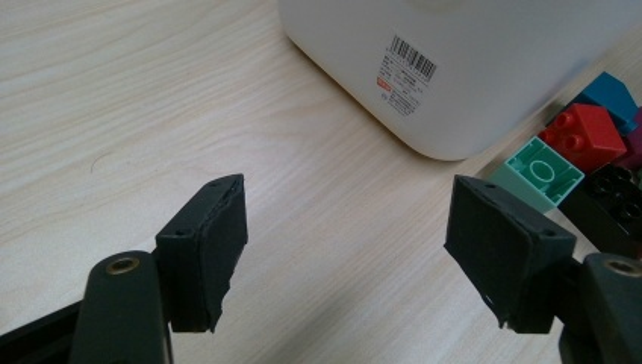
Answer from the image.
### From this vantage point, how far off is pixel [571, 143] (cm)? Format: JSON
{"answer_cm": 17.9}

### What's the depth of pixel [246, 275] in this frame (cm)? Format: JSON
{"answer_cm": 14.9}

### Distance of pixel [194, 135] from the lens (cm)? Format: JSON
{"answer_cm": 18.4}

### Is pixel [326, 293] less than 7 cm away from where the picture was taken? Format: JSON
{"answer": false}

